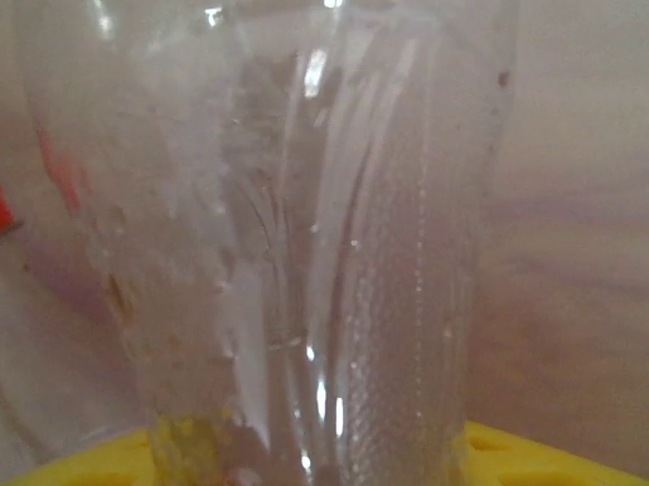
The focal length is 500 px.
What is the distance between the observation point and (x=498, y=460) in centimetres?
7.1

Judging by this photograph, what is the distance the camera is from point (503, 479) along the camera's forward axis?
68mm

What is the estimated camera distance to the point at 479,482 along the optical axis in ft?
0.217

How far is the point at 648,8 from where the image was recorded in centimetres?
24.5

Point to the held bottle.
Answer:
(306,273)

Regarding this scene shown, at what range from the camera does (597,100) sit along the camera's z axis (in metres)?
0.262

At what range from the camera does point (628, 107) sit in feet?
0.859

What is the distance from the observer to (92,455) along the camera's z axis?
0.237ft
